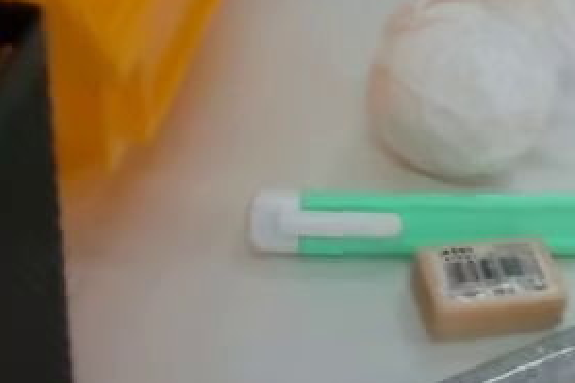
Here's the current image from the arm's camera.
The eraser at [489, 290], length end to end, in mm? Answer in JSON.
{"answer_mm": 35}

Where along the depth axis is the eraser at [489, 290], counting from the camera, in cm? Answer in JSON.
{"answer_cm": 29.4}

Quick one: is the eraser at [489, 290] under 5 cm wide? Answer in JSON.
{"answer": true}

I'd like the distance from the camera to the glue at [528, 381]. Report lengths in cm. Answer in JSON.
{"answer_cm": 27.6}

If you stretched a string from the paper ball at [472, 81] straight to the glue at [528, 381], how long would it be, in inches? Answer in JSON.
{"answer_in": 3.1}

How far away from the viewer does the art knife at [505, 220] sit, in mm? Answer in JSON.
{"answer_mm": 315}

